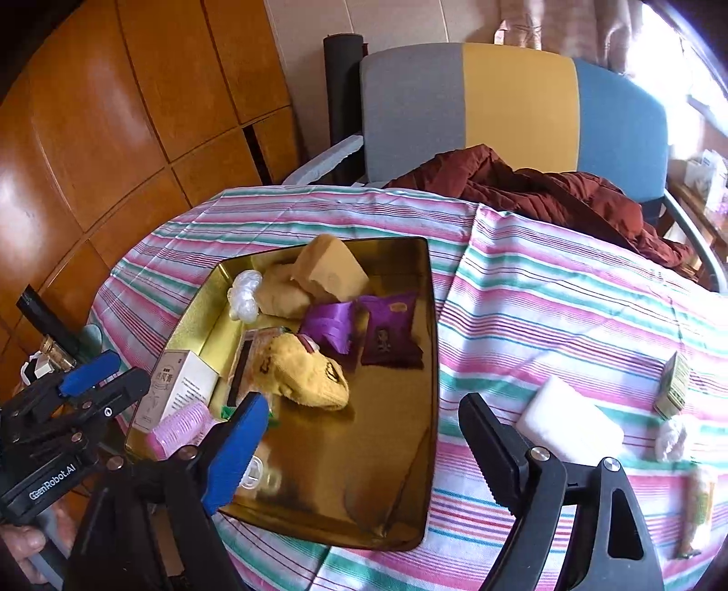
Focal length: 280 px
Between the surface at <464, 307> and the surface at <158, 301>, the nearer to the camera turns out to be the surface at <464, 307>.
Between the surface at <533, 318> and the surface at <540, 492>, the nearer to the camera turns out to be the surface at <540, 492>.
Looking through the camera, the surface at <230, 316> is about 30.6 cm away.
